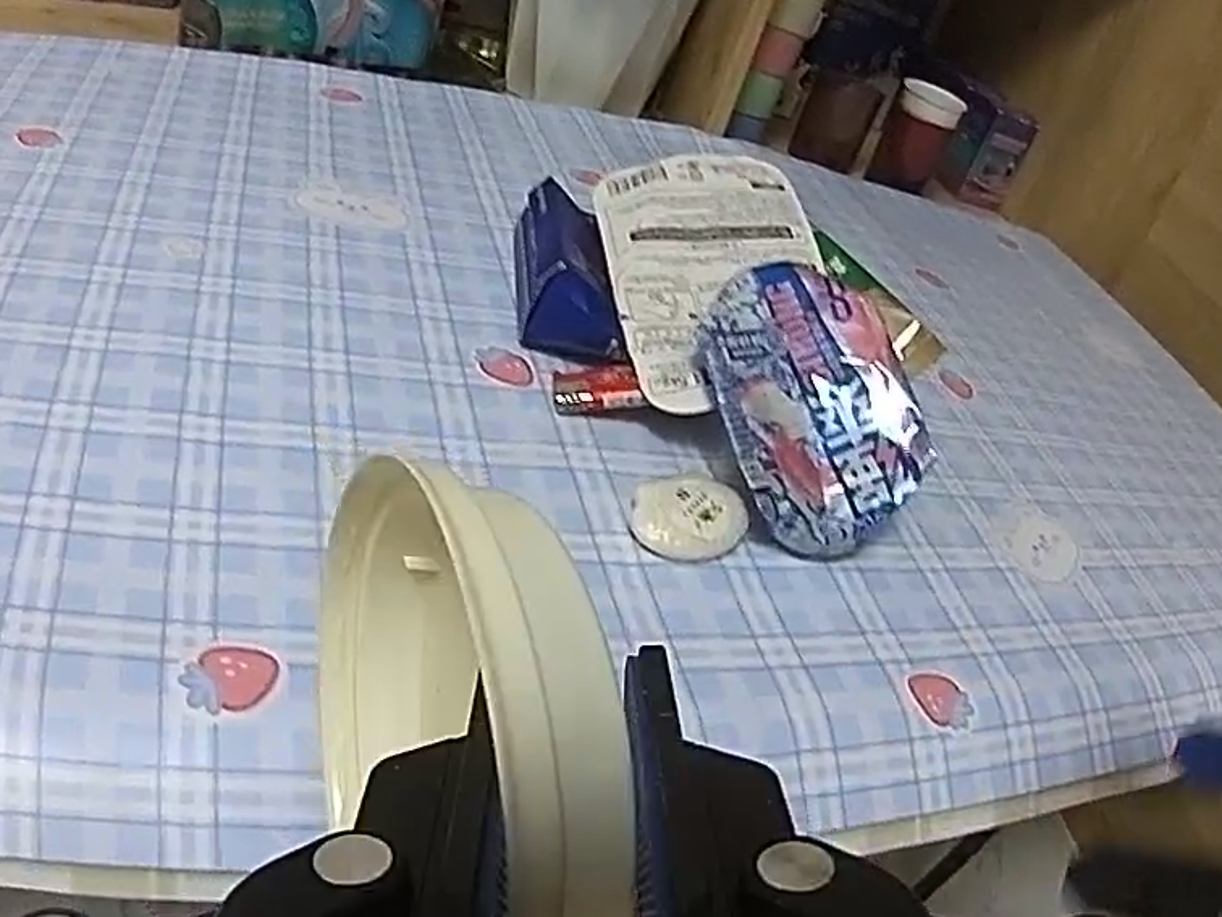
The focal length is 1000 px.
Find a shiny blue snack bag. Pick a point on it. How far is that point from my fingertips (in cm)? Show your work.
Where the fingertips would meet: at (564, 674), depth: about 13.1 cm
Shiny blue snack bag: at (815, 408), depth: about 40.8 cm
Ahead = object depth - fingertip depth = 40.8 - 13.1 = 27.7 cm
Right of the fingertips: about 10.4 cm
Down from the fingertips: about -3.7 cm
Distance = sqrt(ahead^2 + right^2 + down^2) = sqrt(27.7^2 + 10.4^2 + (-3.7)^2) = 29.8 cm
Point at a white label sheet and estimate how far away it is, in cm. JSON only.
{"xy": [686, 245], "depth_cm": 48.0}
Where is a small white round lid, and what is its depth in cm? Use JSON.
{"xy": [686, 515], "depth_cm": 38.0}
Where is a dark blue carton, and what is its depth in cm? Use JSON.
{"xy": [556, 277], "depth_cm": 44.5}
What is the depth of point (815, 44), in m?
1.056
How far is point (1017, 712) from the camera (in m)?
0.364
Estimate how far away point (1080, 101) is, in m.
0.917
